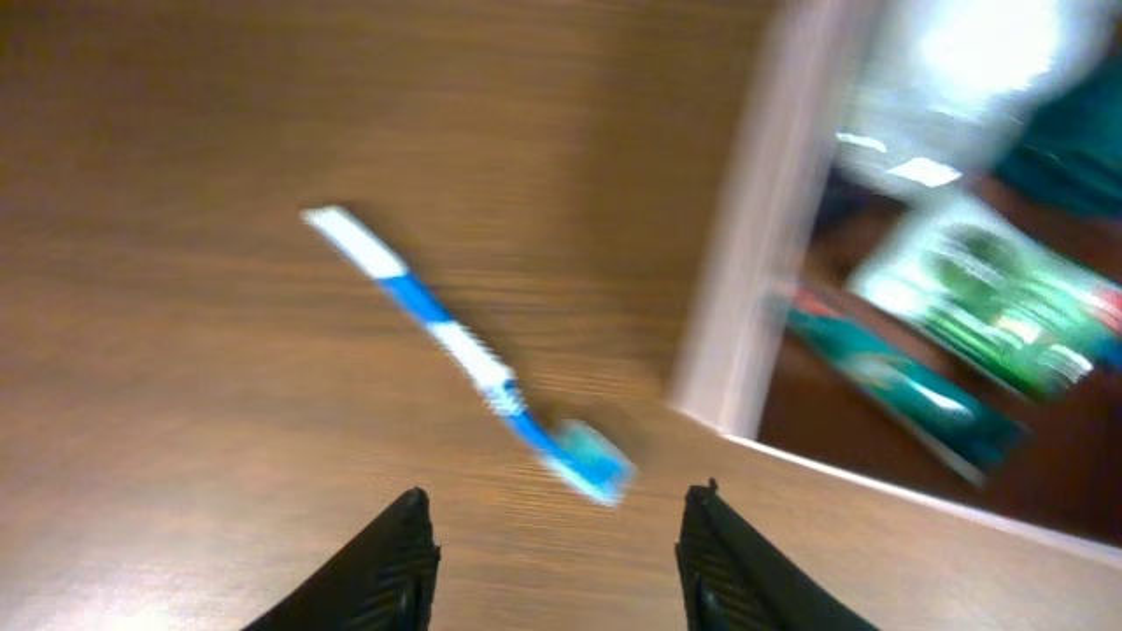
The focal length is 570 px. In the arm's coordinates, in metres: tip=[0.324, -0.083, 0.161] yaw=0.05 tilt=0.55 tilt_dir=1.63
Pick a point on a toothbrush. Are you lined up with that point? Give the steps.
Toothbrush: at (579, 453)
Spot straight below the gripper: (561, 423)
Offset right in the picture ≈ 0.008 m
Offset up in the picture ≈ -0.012 m
Picture right, in the arm's axes = (cos(yaw), sin(yaw)) = (cos(0.05), sin(0.05)) = (0.999, 0.050)
Picture up, in the arm's axes = (-sin(yaw), cos(yaw)) = (-0.050, 0.999)
Move = offset right × picture right + offset up × picture up = 0.008 × (0.999, 0.050) + (-0.012) × (-0.050, 0.999) = (0.009, -0.012) m
New position = tip + move = (0.324, -0.083) + (0.009, -0.012) = (0.333, -0.095) m
Length of the move = √(0.009² + (-0.012)²) = 0.015 m
Lined up (within 0.02 m)? 0.015 < 0.02, so yes
